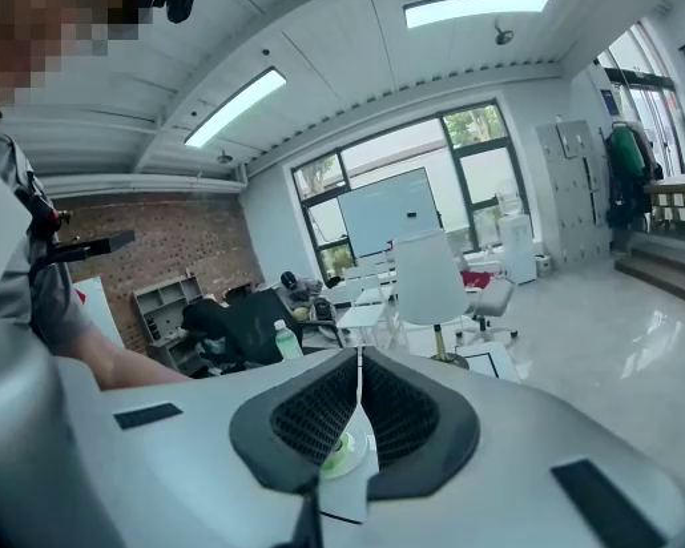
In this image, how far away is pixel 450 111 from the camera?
6.945 ft

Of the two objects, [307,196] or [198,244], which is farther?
[307,196]

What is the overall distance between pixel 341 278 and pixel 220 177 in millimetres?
2878

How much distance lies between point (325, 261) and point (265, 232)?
4.049 feet

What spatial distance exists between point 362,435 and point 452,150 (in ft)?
10.699

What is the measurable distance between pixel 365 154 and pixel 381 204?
112.4 cm

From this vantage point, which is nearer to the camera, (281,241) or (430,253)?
(430,253)

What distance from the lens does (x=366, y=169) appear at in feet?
9.474

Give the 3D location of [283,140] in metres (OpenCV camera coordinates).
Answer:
(-0.962, -2.082, 2.714)

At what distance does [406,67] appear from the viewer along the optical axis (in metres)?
1.506

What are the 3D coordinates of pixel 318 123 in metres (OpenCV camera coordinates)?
(-0.390, -2.206, 2.472)

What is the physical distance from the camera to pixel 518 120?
5.359 feet

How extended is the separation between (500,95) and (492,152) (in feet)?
2.827

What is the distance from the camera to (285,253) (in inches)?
139.24

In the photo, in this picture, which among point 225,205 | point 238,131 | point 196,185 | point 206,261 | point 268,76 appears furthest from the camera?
point 225,205

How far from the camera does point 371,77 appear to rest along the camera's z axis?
165.5 cm

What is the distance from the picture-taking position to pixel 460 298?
35.8cm

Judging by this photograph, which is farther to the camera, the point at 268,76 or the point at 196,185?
the point at 196,185

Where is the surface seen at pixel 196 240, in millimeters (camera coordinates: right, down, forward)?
(-2189, -456, 2633)

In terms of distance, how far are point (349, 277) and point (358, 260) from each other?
513mm

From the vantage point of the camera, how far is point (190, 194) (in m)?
2.582

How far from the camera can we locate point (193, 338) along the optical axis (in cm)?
181.1

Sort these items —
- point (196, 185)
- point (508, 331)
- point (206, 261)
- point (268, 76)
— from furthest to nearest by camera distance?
point (206, 261)
point (196, 185)
point (508, 331)
point (268, 76)
